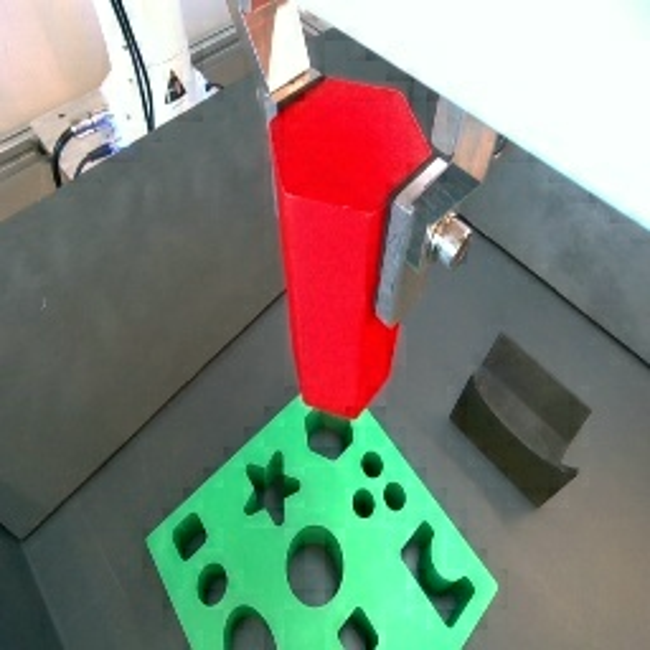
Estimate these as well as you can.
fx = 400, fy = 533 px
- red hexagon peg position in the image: 333,242
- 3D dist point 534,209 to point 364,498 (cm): 49.4
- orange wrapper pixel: not in the image
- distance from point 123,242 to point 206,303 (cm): 10.6
